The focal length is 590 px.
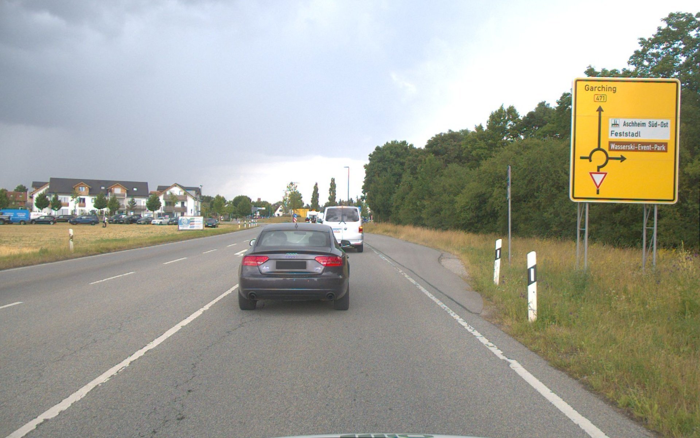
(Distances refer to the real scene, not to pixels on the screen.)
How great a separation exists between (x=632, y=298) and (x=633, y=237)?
14.6 meters

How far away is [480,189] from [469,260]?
18.9 metres

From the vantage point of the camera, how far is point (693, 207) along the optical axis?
19024mm

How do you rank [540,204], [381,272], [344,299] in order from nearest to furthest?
1. [344,299]
2. [381,272]
3. [540,204]

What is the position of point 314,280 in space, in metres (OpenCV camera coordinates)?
(-0.61, 0.91, 8.71)

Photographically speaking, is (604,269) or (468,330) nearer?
(468,330)

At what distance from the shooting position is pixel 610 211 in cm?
2636

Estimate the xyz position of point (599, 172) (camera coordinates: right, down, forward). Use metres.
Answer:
(5.99, -1.01, 14.47)

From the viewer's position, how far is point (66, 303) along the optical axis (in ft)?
34.5

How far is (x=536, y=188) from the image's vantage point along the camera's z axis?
120 ft

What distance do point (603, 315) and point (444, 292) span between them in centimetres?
344

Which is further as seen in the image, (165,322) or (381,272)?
(381,272)

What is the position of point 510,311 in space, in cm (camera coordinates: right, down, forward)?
(253, 148, 959)

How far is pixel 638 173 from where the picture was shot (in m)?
14.5

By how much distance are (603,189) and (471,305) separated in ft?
20.1

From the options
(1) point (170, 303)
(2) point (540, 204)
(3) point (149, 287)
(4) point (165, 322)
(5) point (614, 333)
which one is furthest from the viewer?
(2) point (540, 204)

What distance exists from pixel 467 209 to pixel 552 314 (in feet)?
122

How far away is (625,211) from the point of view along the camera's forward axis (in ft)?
81.1

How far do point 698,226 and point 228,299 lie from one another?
18.3 m

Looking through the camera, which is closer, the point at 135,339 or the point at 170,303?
the point at 135,339

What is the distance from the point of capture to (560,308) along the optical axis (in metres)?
8.70

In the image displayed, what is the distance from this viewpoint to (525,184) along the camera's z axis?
33661mm

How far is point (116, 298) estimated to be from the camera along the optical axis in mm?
11034
